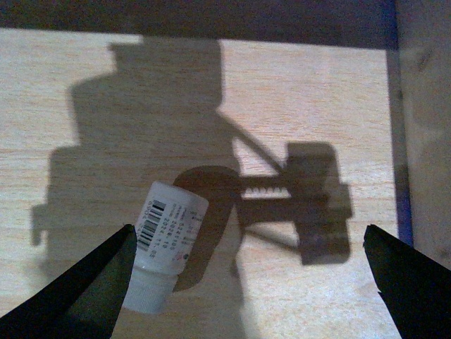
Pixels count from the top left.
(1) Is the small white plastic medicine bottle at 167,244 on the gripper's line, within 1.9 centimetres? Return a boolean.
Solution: False
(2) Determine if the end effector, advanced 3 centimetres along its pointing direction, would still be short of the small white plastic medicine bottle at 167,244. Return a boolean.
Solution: False
